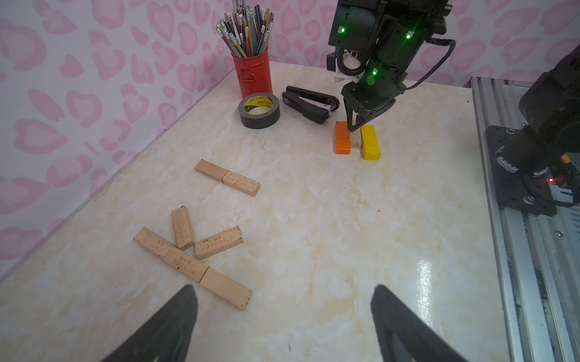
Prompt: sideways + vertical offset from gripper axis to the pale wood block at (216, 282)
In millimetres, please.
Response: left 98mm, down 171mm

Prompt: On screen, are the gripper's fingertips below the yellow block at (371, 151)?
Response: yes

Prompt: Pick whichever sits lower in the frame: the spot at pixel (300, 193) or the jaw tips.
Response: the jaw tips

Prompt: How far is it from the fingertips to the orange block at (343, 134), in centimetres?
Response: 40cm

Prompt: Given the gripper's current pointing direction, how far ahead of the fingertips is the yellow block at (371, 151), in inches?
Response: 13in

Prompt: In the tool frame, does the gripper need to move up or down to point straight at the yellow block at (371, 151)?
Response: down

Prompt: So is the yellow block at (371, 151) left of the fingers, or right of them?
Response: right

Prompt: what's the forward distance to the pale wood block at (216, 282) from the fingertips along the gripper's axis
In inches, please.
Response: 5in

